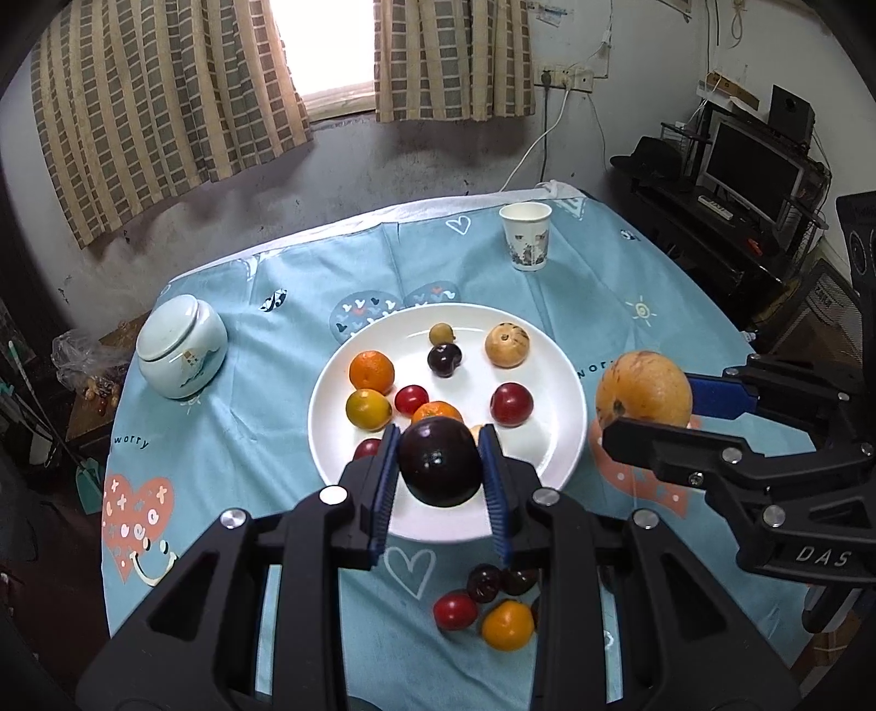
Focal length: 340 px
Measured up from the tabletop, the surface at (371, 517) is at 20.3 cm.
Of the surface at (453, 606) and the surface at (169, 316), the surface at (169, 316) is higher.
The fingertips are 16.3 cm off the tabletop.
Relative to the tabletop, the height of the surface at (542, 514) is 20.3 cm.
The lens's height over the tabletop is 28.6 cm.
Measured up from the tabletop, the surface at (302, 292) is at 0.0 cm.
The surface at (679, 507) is 0.0 cm above the tabletop.
